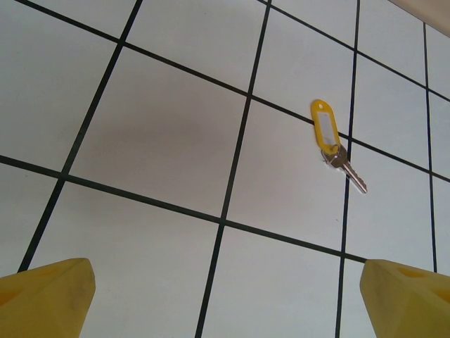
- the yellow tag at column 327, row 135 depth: 234 mm
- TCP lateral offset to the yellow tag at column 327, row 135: right by 85 mm
